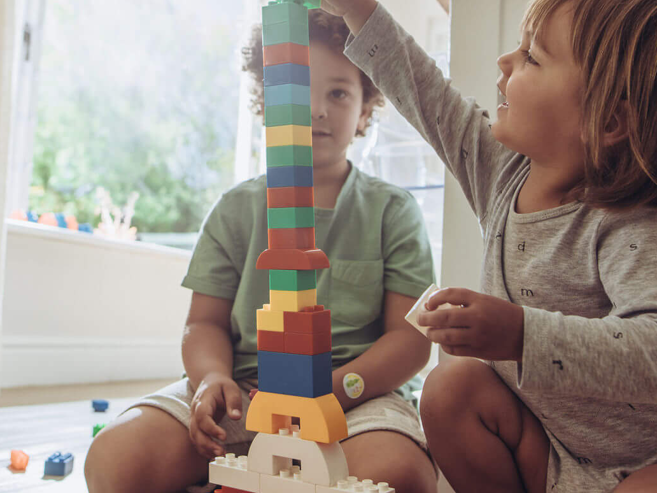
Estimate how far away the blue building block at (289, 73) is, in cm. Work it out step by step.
Opposite edges: (261, 75), (309, 75)
Actual span: about 4.6 cm
Span in the image = 309 - 261 = 48 px
Focal length: about 870 px
Depth = focal length * actual span / span in the image = 870 * 4.6 / 48 = 83.4 cm
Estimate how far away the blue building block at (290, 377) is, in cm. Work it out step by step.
Opposite edges: (258, 373), (331, 375)
Actual span: about 6.7 cm
Span in the image = sqrt((331 - 258)^2 + (375 - 373)^2) = 73 px
Depth = focal length * actual span / span in the image = 870 * 6.7 / 73 = 79.8 cm
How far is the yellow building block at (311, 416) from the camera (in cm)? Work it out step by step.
Opposite edges: (246, 417), (346, 420)
Actual span: about 9.1 cm
Span in the image = sqrt((346 - 246)^2 + (420 - 417)^2) = 100 px
Depth = focal length * actual span / span in the image = 870 * 9.1 / 100 = 79.2 cm
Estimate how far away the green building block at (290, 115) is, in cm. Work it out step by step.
Opposite edges: (264, 115), (311, 116)
Actual span: about 4.4 cm
Span in the image = sqrt((311 - 264)^2 + (116 - 115)^2) = 47 px
Depth = focal length * actual span / span in the image = 870 * 4.4 / 47 = 81.4 cm
